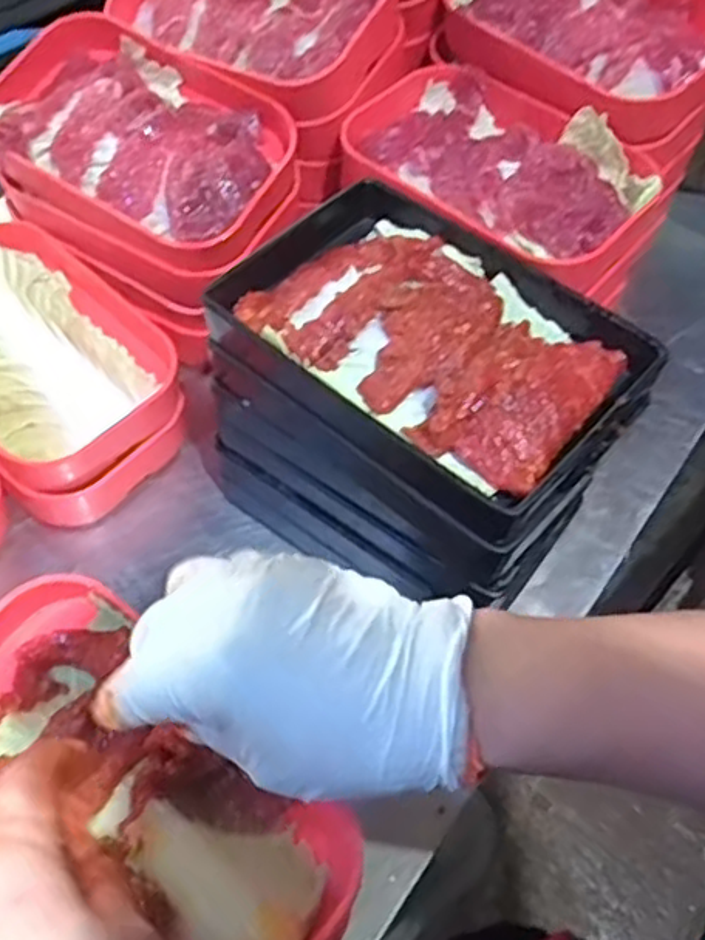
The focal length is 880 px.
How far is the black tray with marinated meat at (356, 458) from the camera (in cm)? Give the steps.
Opposite edges: (210, 286), (581, 505)
Physical size ≈ 21.1 cm
Apparent size = √((581 − 210)² + (505 − 286)²) = 431 px
Depth = focal length × physical size / apparent size = 880 × 21.1 / 431 = 43.1 cm
